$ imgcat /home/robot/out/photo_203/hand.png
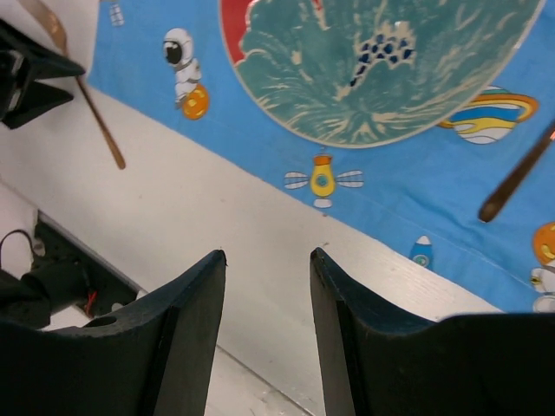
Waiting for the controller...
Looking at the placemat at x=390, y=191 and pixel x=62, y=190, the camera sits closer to the placemat at x=390, y=191.
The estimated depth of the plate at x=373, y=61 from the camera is 24.2 cm.
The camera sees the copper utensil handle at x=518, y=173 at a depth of 22.6 cm.
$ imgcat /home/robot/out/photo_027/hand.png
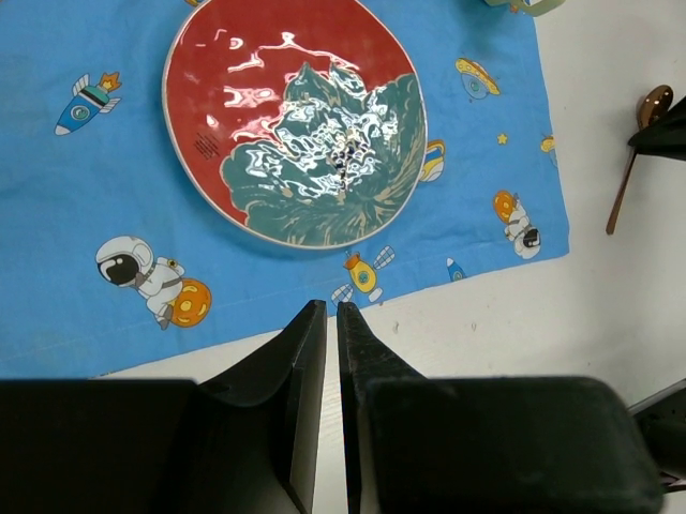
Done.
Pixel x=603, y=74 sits 50.9 cm from the camera.
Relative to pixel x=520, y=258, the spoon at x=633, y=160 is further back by 8.2 cm.
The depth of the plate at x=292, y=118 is 33.7 cm.
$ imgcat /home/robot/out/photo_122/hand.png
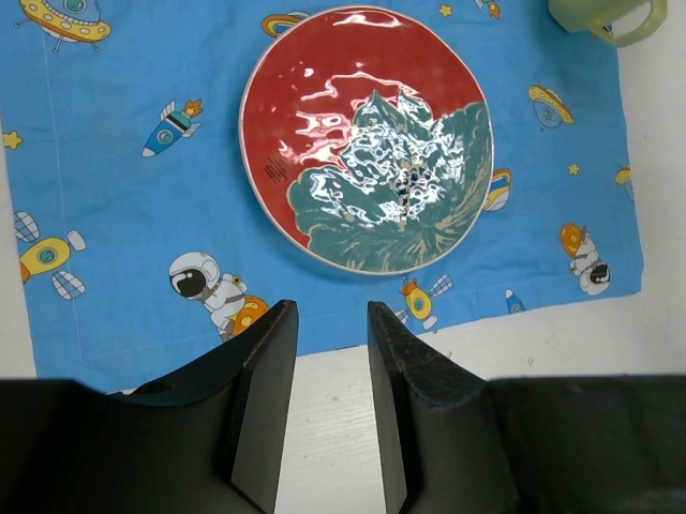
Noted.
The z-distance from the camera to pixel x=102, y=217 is 29.7 cm.
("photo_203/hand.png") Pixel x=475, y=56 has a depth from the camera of 21.0 cm.
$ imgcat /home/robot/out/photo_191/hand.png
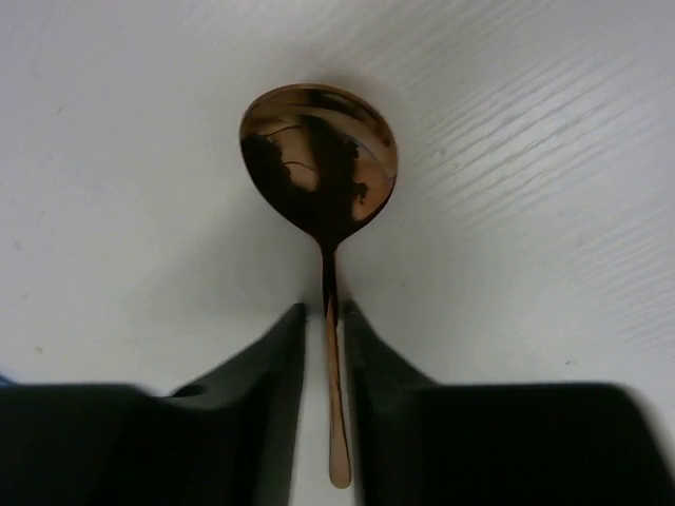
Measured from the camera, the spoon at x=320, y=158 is 11.5 cm away.
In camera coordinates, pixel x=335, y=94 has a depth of 10.7 cm.
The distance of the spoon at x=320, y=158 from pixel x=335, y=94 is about 1.7 cm.
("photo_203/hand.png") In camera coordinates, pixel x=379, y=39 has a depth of 23.8 cm.
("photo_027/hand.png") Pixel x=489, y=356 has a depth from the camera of 42.7 cm.
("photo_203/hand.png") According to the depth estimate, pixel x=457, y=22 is 21.4 cm from the camera.
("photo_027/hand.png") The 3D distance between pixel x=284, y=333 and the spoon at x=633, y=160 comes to 58.4 cm.
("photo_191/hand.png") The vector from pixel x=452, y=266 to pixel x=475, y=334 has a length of 3.5 cm.
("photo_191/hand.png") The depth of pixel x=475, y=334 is 15.8 cm.
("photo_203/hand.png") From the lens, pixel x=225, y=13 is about 26.8 cm away.
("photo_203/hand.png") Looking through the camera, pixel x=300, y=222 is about 31.0 cm away.
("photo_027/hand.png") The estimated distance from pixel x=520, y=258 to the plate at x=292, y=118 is 27.7 cm.
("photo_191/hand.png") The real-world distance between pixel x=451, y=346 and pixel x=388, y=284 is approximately 4.0 cm.
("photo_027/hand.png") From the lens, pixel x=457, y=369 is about 41.1 cm away.
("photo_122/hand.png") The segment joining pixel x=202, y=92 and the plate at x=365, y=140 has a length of 13.1 cm.
